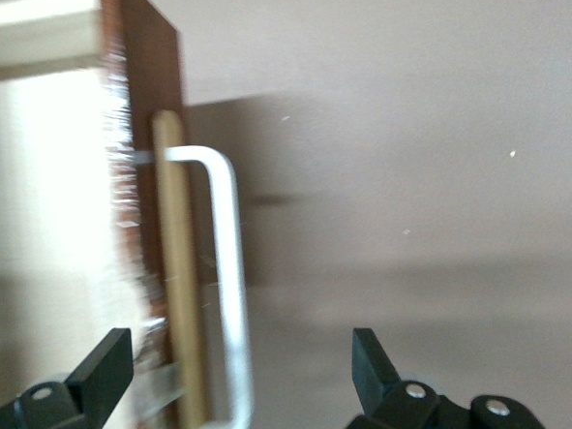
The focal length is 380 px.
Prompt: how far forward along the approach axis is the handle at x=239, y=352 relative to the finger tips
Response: 3.8 cm

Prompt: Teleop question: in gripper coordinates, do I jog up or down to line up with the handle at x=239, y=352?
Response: down

